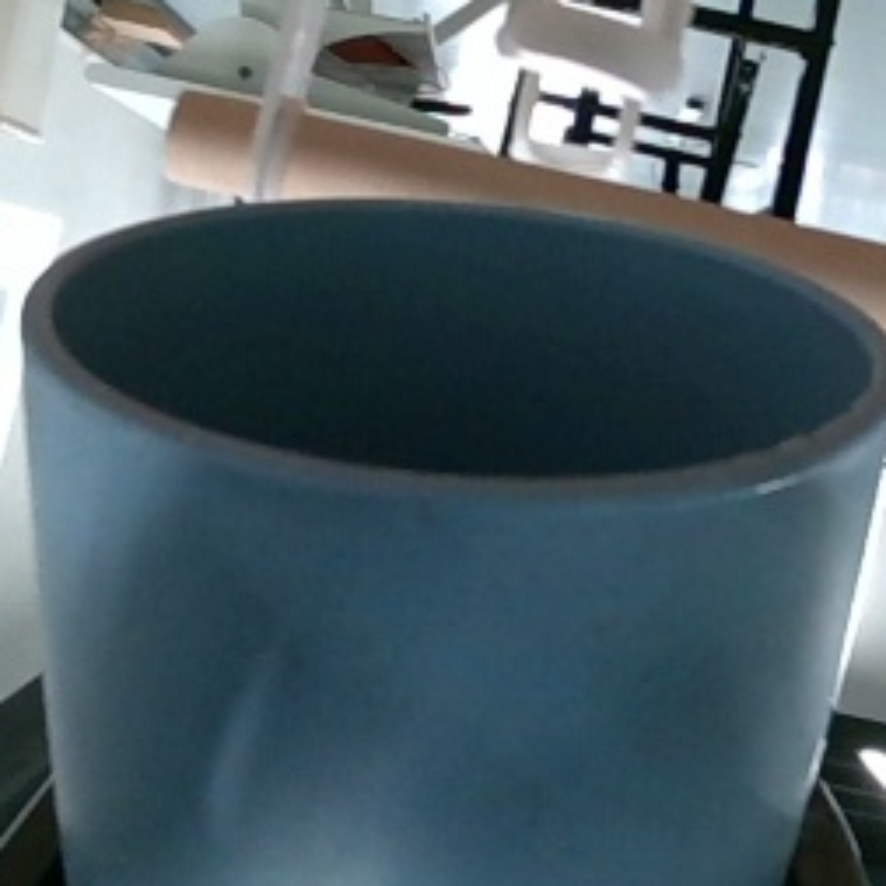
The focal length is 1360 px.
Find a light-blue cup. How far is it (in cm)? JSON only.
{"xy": [457, 516], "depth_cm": 8.7}
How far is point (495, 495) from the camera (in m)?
0.088
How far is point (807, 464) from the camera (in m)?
0.098
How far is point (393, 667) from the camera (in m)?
0.091
